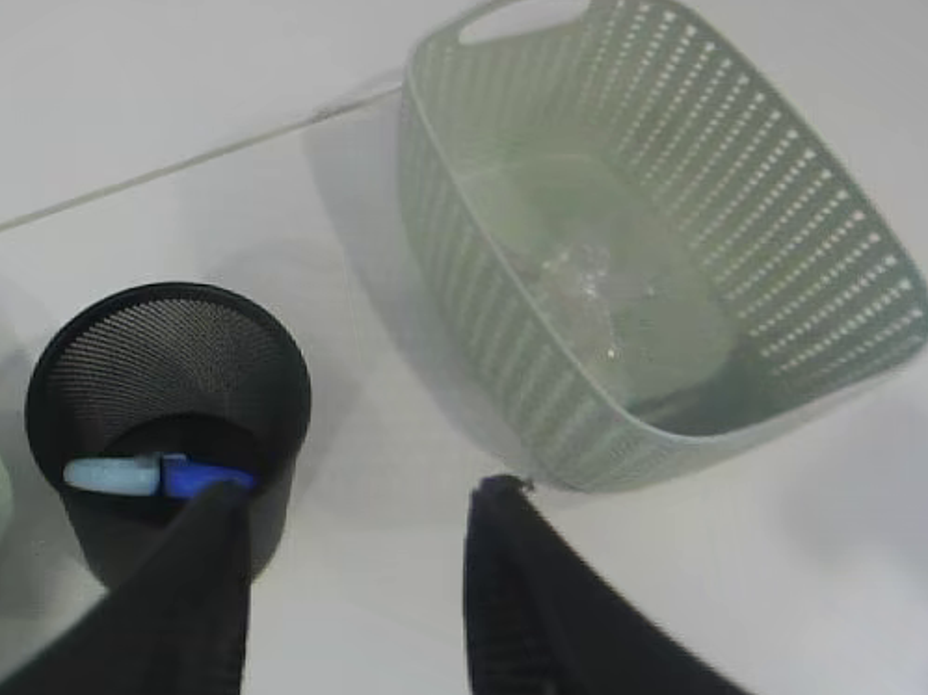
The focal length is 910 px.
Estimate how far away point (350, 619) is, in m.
0.34
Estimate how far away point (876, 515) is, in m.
0.39
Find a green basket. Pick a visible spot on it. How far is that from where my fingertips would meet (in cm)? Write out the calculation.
Where the fingertips would meet: at (360, 543), depth ≈ 12.0 cm
Green basket: at (666, 277), depth ≈ 44.1 cm
Ahead = object depth − fingertip depth = 44.1 − 12.0 = 32.1 cm
Right of the fingertips ≈ 15.3 cm
Down from the fingertips ≈ -4.4 cm
Total distance = √(ahead² + right² + down²) = √(32.1² + 15.3² + (-4.4)²) = 35.8 cm
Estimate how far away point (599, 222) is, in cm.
45.5
